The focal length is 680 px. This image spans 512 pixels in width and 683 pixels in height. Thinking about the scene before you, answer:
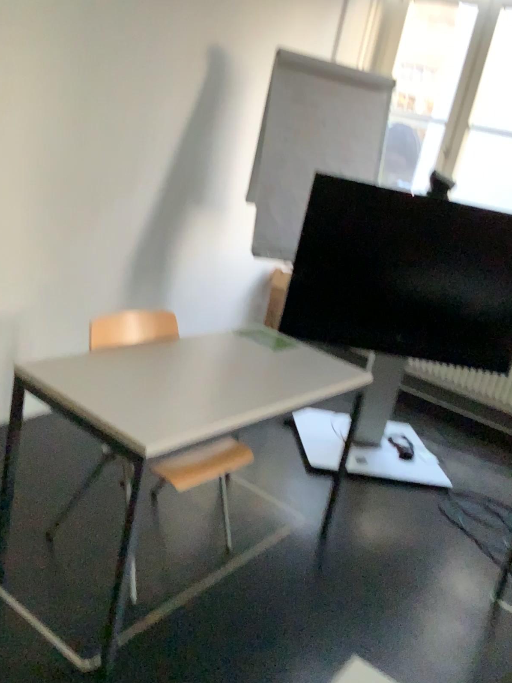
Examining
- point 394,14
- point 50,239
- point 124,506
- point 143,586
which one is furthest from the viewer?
point 394,14

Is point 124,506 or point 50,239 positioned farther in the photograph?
point 50,239

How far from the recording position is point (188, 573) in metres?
2.40

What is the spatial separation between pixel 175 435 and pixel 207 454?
73 cm

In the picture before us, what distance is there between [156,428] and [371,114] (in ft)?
8.56

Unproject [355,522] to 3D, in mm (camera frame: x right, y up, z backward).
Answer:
(431, -782, -2973)

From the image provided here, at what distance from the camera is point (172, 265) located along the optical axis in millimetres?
3834

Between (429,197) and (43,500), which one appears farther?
(429,197)

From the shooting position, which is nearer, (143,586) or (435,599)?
(143,586)

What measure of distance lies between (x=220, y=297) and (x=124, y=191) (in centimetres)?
112

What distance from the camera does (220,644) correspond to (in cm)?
212

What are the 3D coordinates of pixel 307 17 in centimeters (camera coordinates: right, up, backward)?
(31, 194, -403)

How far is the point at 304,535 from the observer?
9.11 feet

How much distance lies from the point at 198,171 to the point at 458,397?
220 cm

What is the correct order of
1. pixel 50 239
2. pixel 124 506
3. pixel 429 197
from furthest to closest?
pixel 429 197 → pixel 50 239 → pixel 124 506

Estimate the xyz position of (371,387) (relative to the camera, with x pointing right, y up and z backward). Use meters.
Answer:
(0.63, -0.25, -3.72)

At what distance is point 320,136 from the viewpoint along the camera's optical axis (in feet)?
12.1

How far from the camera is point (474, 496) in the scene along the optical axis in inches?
135

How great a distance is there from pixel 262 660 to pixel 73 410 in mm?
965

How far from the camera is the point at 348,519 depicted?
299cm

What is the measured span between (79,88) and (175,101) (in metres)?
0.63

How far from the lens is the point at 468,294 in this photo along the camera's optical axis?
11.5 feet

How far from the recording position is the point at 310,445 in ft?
11.5
